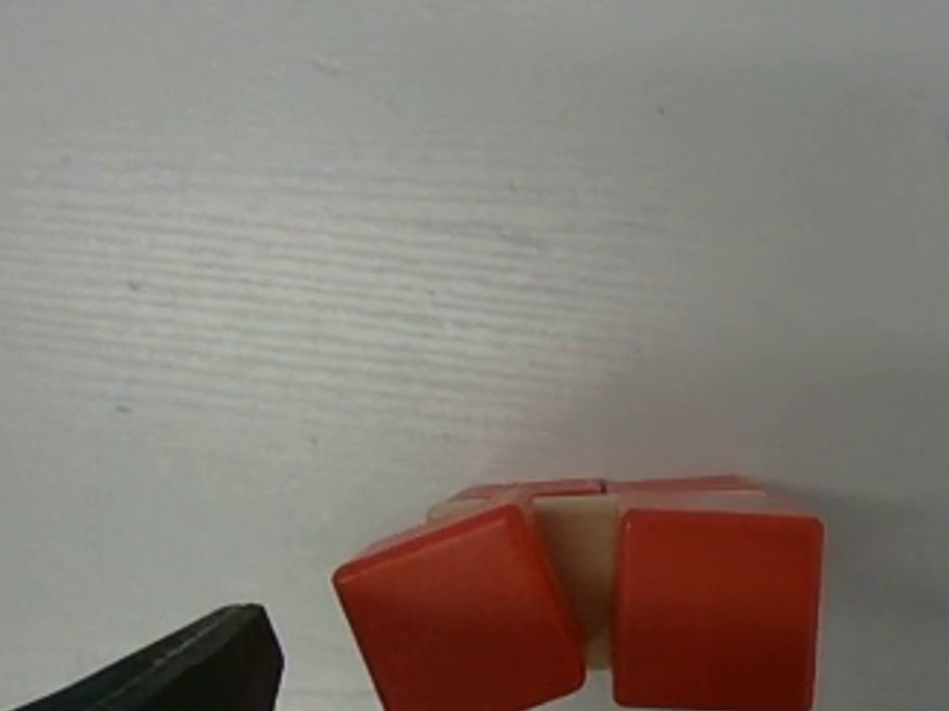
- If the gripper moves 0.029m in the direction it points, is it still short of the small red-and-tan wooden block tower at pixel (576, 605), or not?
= No.
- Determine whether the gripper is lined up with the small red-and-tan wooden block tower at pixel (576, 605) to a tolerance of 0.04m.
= Yes.
